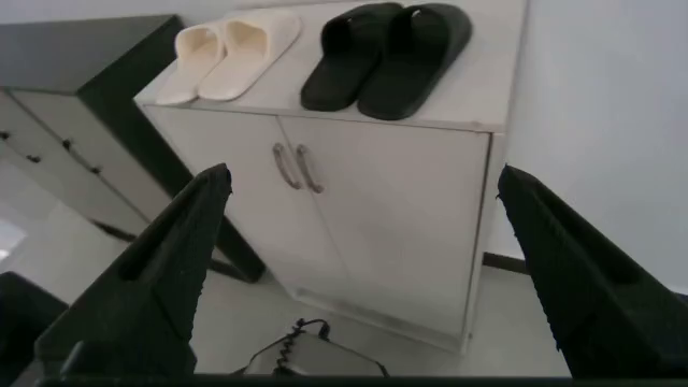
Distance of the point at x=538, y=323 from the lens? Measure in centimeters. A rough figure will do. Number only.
90
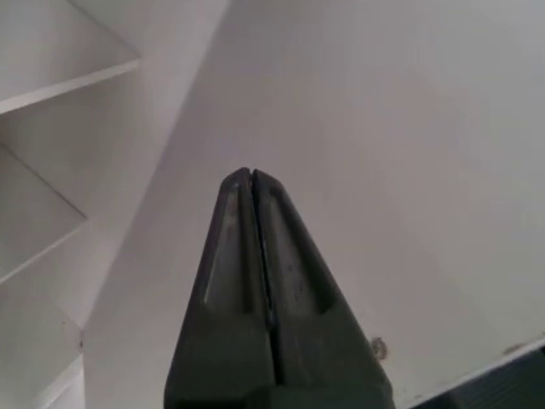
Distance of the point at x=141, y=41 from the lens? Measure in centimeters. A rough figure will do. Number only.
37
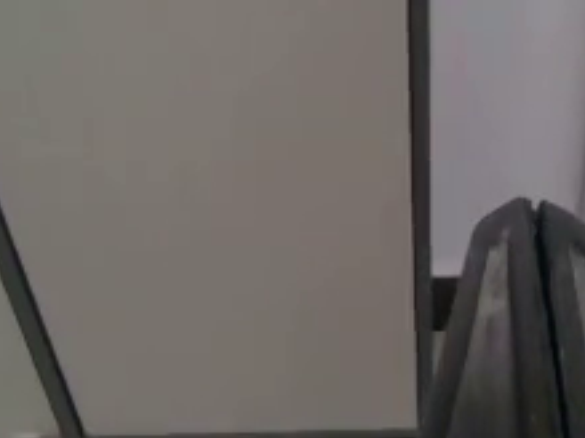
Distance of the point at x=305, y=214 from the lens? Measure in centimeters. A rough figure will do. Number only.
53
